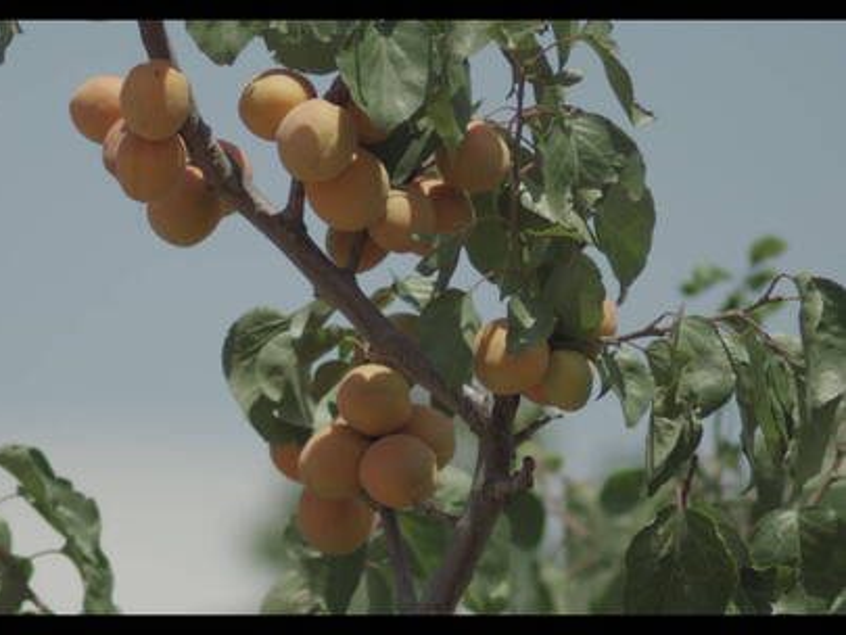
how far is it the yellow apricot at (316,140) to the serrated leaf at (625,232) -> 159 millimeters
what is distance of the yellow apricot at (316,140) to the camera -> 1107 millimeters
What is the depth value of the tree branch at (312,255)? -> 1149 millimeters
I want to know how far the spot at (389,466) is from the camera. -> 1199 millimeters
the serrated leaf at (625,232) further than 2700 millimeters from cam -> no
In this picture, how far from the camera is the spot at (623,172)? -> 1122 millimeters
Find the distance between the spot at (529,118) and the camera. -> 1172 millimeters
